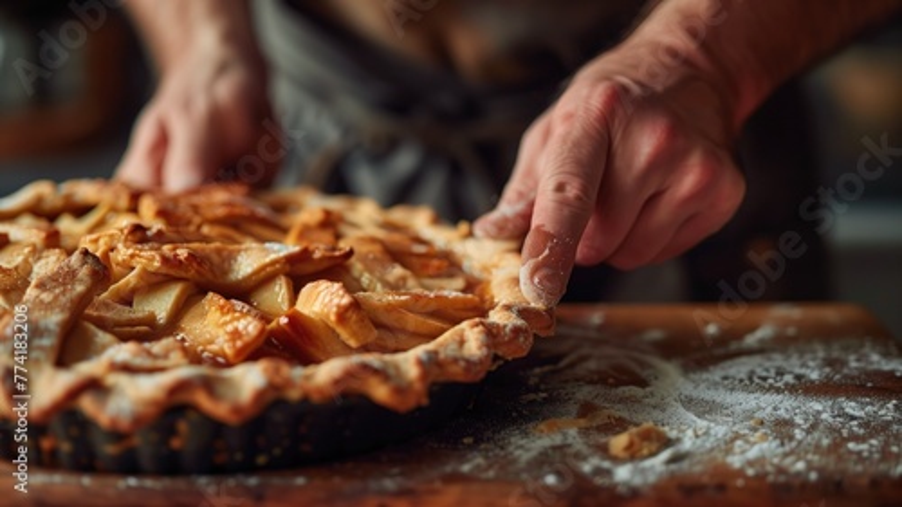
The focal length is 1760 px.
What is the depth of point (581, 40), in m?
1.002
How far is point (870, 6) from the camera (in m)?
0.964
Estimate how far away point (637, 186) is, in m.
0.792
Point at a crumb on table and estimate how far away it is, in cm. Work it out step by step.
Location: (637, 442)
Edge pixels: (608, 450), (666, 435)
Size in pixels = √((666 - 608)² + (450 - 435)²) = 60 px
True size ≈ 2.3 cm
Depth = focal length × true size / size in pixels = 1760 × 2.3 / 60 = 67.5 cm
